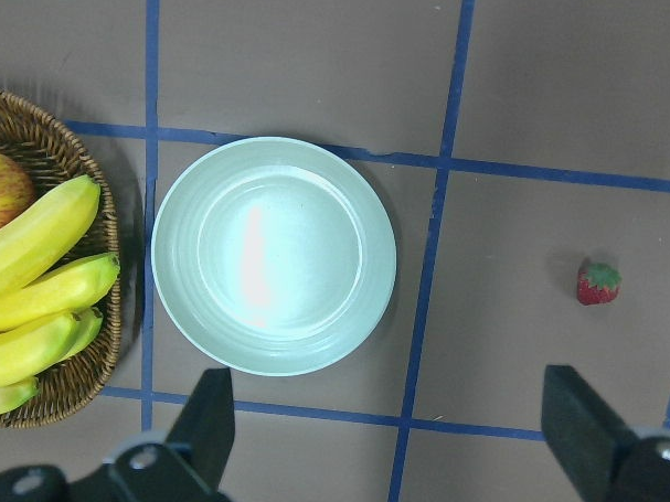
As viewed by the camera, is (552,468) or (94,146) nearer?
(94,146)

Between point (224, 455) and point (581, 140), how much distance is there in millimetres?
380

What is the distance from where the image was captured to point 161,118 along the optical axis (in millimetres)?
419

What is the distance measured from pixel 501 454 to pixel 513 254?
194 millimetres

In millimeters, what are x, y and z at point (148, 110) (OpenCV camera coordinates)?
(-149, -112, 419)

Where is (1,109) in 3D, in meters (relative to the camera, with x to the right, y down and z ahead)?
(-0.252, -0.107, 0.396)

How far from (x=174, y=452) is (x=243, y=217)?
0.33 metres

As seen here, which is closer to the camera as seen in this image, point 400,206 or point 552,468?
point 400,206

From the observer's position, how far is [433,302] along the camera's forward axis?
44.6 centimetres

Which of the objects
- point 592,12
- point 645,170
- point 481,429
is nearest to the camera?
point 592,12

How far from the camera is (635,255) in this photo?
0.43 metres

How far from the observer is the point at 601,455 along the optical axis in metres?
0.11

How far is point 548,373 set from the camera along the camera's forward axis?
0.467ft

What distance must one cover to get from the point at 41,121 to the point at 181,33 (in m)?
0.12

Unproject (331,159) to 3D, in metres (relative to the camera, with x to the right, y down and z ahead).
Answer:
(-0.002, -0.070, 0.395)

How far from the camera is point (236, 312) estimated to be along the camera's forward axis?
446 mm

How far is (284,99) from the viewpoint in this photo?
41.1 cm

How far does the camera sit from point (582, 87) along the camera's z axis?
1.303 feet

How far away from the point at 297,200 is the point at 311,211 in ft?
0.05

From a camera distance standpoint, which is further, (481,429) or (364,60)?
(481,429)

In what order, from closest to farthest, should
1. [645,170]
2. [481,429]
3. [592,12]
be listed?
[592,12], [645,170], [481,429]

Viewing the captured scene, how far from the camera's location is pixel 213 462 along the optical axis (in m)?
0.12

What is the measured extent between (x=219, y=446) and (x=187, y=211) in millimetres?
312
